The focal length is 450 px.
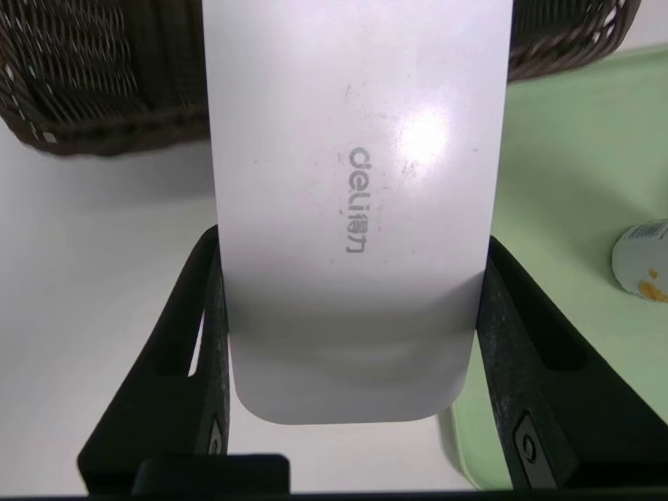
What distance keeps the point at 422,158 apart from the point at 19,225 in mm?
314

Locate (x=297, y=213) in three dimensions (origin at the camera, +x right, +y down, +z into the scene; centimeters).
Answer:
(-0.9, -0.9, 11.0)

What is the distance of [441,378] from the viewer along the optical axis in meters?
0.128

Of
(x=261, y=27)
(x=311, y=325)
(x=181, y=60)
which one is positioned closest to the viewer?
(x=261, y=27)

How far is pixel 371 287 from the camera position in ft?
0.384

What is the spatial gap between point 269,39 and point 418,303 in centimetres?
7.4

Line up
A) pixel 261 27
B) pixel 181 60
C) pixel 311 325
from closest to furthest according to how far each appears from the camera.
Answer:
pixel 261 27 < pixel 311 325 < pixel 181 60

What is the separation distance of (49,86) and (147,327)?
159 millimetres

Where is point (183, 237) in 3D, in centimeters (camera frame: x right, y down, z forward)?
(-10.4, -0.9, 30.3)

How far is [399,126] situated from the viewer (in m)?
0.105

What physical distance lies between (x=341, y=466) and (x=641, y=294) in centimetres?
21.4

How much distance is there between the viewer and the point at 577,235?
0.973 ft

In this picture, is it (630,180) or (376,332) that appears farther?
(630,180)

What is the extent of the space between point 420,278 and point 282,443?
225 mm

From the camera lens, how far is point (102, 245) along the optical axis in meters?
0.304

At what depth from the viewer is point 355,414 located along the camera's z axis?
0.430 feet

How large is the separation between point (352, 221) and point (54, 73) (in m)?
0.207

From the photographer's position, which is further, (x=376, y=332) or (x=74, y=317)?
(x=74, y=317)

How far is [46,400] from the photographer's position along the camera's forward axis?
300 mm

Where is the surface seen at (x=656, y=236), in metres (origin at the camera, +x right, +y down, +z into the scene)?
(0.177, -0.008, 0.253)

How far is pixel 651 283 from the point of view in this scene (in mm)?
255

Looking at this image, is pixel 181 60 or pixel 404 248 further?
pixel 181 60

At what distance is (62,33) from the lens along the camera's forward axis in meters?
0.237
